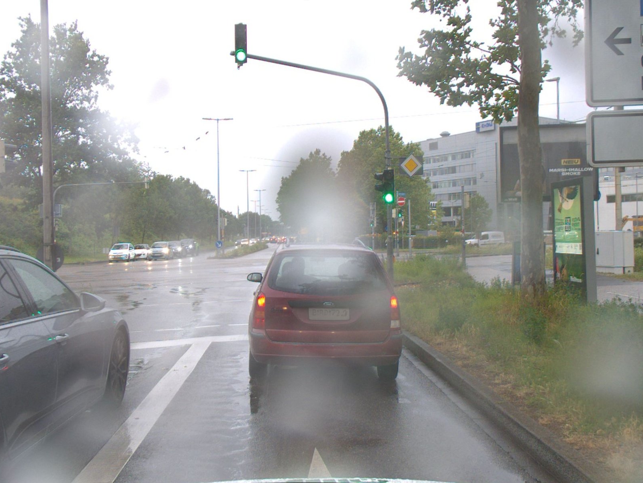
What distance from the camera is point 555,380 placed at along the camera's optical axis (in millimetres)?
6384

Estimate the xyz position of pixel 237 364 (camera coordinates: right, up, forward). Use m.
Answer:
(-0.83, -1.16, 6.41)

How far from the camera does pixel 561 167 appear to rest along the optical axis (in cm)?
646

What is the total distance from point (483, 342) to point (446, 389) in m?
1.76

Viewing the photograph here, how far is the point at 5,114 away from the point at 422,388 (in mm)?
62347

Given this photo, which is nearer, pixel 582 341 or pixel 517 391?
pixel 517 391

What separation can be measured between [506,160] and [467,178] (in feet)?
1.36

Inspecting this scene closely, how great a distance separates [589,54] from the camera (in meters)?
6.28

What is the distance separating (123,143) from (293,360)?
2475 inches

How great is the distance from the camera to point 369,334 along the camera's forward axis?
649cm

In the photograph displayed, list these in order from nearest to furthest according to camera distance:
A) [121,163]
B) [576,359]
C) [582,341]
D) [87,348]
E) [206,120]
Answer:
[87,348] → [576,359] → [582,341] → [206,120] → [121,163]

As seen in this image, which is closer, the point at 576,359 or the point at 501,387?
the point at 501,387

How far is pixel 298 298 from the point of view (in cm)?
641

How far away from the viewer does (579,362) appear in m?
6.62

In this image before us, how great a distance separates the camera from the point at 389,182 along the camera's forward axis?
53.3ft

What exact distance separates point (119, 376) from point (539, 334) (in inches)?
195

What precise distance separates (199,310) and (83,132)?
212 feet

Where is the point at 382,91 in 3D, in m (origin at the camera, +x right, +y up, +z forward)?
(1.52, 3.56, 16.17)

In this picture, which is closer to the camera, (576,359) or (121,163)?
(576,359)

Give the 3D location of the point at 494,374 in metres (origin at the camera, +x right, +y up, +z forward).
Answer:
(1.80, -1.32, 6.81)

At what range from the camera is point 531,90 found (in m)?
6.50

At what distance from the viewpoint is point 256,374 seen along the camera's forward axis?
20.9 feet

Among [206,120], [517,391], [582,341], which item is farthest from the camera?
[206,120]
